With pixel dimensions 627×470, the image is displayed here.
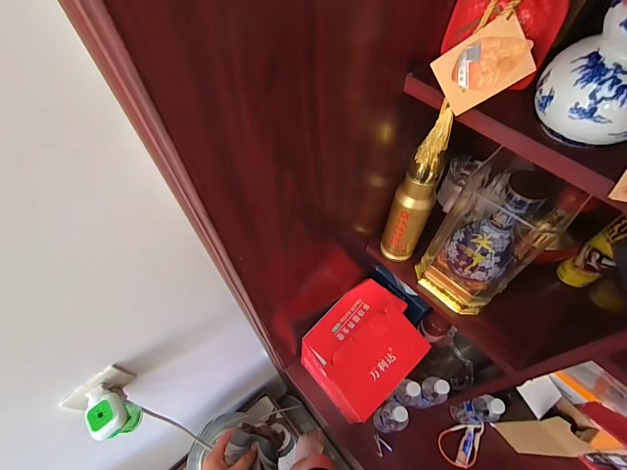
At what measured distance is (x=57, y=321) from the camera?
1.293 ft

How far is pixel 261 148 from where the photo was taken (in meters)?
0.321

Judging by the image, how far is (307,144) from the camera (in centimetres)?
36.8

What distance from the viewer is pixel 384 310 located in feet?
2.595

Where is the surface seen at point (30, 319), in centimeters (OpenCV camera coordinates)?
(-32.9, 9.8, 35.7)

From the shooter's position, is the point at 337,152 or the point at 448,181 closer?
the point at 337,152

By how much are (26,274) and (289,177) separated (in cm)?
29.2

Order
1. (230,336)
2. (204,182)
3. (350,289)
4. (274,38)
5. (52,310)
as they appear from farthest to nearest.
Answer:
(350,289) → (230,336) → (52,310) → (204,182) → (274,38)

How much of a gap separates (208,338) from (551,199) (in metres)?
0.688

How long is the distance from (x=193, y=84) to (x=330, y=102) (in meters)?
0.161

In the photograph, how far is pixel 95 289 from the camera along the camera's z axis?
415mm

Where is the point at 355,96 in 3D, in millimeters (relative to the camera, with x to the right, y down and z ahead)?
(47, -157, 377)

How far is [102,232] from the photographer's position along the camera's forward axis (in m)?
0.373

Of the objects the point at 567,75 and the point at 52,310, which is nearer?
the point at 567,75

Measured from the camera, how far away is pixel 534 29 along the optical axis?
336mm

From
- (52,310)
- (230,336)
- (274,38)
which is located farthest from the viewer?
(230,336)

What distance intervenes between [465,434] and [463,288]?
0.532m

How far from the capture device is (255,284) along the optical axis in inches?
20.15

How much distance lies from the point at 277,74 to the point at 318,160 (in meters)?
0.133

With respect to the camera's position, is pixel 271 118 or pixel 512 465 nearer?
pixel 271 118

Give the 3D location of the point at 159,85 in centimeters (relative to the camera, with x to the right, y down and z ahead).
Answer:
(-10.5, -10.0, 21.8)

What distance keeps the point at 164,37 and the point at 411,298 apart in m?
0.785

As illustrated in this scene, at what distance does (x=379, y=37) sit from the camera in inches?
13.50
